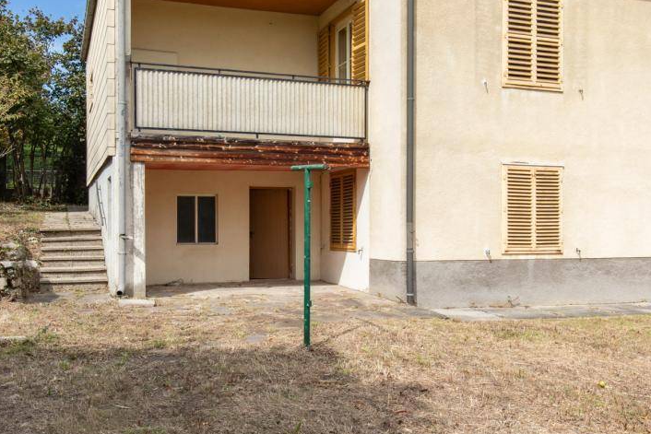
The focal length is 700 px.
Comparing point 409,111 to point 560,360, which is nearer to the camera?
point 560,360

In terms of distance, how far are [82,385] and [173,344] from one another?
1802mm

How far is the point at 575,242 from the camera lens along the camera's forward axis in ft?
40.5

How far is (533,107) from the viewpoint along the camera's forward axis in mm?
12027

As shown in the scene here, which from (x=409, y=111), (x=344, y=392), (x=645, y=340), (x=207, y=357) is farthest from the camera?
(x=409, y=111)

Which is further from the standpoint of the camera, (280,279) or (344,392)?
(280,279)

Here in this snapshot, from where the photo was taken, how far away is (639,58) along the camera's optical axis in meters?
12.8

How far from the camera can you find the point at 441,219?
37.3 ft

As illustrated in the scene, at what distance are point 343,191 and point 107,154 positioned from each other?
440cm

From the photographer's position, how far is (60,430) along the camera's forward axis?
488 centimetres

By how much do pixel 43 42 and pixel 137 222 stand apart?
15.7 meters

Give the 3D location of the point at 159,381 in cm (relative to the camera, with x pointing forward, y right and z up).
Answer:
(625, -150, -147)

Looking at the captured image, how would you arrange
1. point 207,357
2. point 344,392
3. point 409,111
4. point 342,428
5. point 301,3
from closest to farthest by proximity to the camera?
point 342,428 → point 344,392 → point 207,357 → point 409,111 → point 301,3

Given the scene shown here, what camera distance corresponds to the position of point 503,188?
1181 cm

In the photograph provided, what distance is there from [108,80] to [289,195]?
478cm

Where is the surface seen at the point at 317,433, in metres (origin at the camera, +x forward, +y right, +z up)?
(5.00, -0.06, -1.54)

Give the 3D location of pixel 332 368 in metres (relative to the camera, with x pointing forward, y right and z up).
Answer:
(6.87, 0.06, -1.48)

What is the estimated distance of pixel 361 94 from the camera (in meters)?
12.3

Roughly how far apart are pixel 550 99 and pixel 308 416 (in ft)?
28.3

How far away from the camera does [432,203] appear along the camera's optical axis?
1128 centimetres

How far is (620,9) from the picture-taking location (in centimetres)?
1266

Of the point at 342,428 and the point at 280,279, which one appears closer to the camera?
the point at 342,428

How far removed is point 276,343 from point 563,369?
10.0 ft
